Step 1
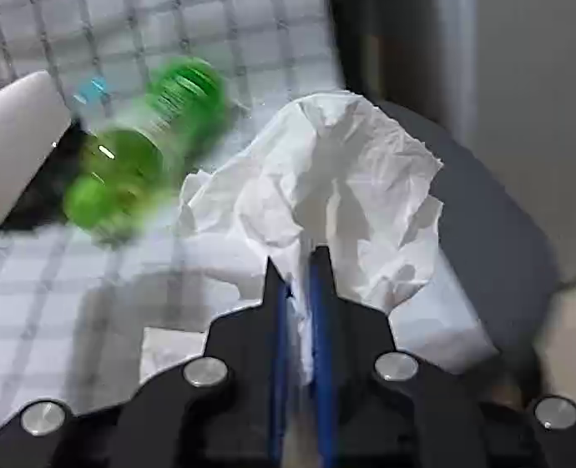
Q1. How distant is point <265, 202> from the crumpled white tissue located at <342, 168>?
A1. 2.4 cm.

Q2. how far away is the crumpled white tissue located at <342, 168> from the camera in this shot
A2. 14.6 cm.

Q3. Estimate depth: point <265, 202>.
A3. 14.3 cm.

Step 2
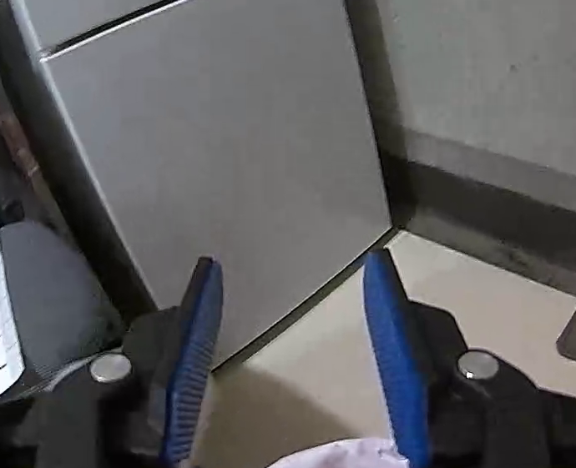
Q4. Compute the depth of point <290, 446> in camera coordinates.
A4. 74.8 cm.

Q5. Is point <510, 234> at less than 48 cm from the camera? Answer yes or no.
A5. No.

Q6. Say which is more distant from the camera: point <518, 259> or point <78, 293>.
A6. Point <518, 259>.

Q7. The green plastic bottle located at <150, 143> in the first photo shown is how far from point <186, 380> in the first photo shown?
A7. 29.1 cm.

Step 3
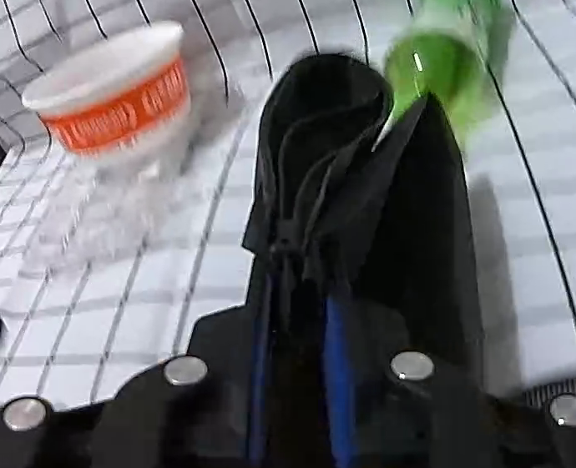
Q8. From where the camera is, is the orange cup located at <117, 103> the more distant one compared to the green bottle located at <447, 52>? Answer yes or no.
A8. Yes.

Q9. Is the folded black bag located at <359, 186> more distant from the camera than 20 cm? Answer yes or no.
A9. No.

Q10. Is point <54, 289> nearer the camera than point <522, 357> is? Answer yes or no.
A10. No.

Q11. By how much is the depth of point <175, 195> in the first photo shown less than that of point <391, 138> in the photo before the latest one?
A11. 67.1 cm.

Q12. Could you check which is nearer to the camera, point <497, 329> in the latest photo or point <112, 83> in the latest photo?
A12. Point <497, 329> in the latest photo.

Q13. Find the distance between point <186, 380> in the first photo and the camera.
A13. 8.1 cm.

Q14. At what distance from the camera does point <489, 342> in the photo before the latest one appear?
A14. 79.9 cm.

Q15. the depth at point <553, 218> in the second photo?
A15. 84.2 cm.

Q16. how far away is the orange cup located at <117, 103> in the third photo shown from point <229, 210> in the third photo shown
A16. 12.0 cm.

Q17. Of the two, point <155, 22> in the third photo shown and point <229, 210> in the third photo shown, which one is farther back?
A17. Point <155, 22> in the third photo shown.

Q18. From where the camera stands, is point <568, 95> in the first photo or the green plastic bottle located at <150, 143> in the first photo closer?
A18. The green plastic bottle located at <150, 143> in the first photo.

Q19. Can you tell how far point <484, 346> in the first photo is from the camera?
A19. 22.2 cm.

